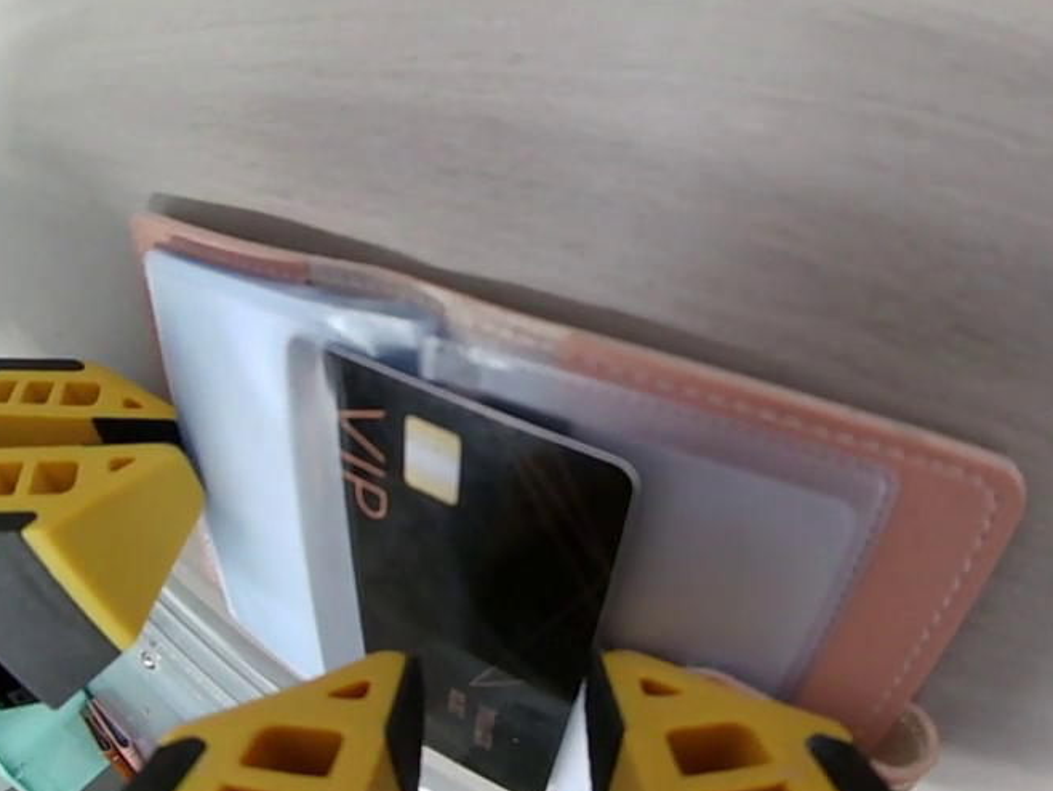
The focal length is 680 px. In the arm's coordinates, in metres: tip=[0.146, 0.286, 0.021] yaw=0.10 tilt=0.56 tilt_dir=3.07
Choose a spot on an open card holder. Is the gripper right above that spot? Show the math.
Open card holder: pixel (903, 489)
Spot straight below the gripper: (541, 675)
Error right in the image ≈ 0.041 m
Error up in the image ≈ 0.041 m
Image right, in the arm's axes = (cos(yaw), sin(yaw)) = (cos(0.10), sin(0.10)) = (0.995, 0.100)
Image up, in the arm's axes = (-sin(yaw), cos(yaw)) = (-0.100, 0.995)
Move = error right × image right + error up × image up = 0.041 × (0.995, 0.100) + 0.041 × (-0.100, 0.995) = (0.037, 0.045) m
Goal = tip + move = (0.146, 0.286) + (0.037, 0.045) = (0.183, 0.331) m
Distance to move = √(0.037² + 0.045²) = 0.058 m
Lined up (within 0.02 m)? 0.058 ≥ 0.02, so no
